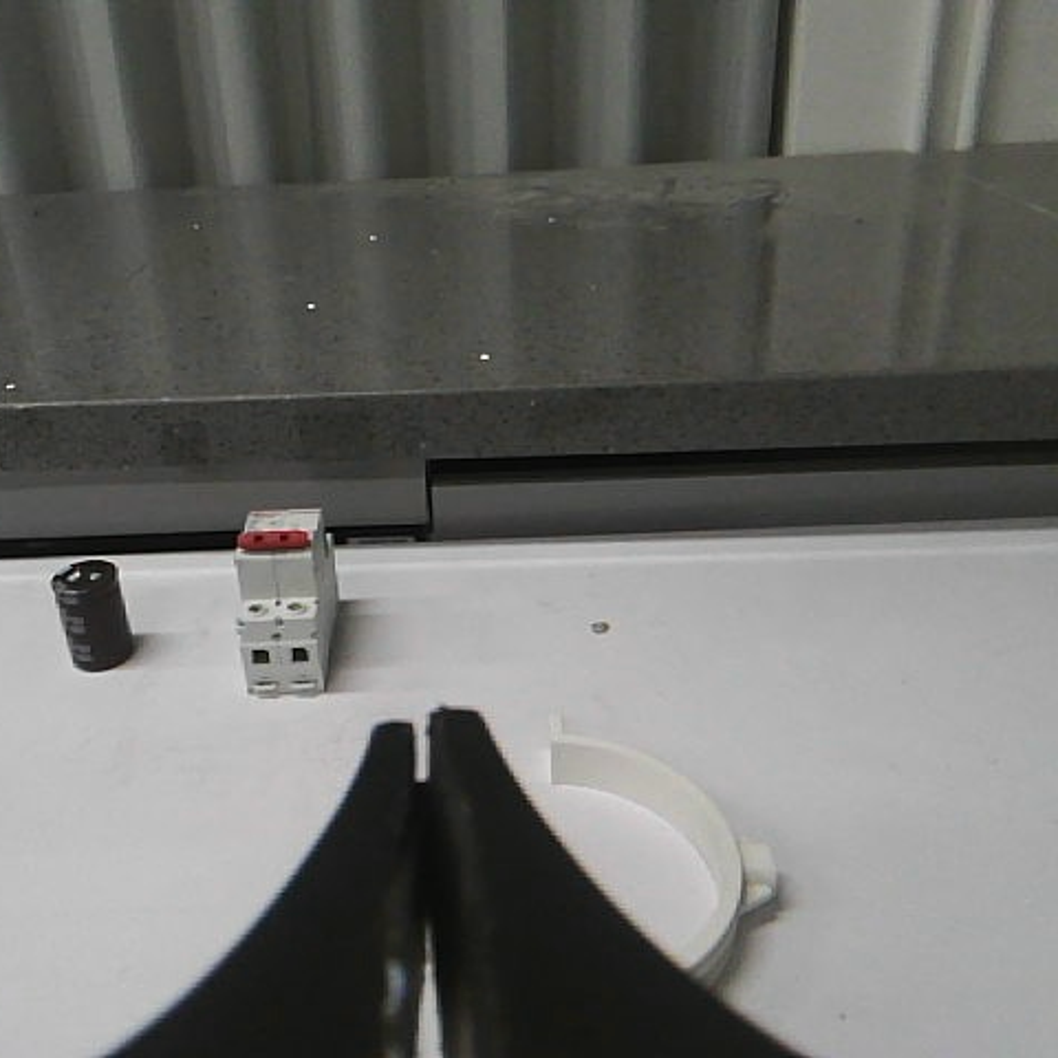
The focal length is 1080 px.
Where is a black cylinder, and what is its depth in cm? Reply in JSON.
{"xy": [84, 585], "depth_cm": 50.6}
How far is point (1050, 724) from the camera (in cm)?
45.3
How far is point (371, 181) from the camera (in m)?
1.05
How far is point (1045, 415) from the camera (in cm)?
54.9
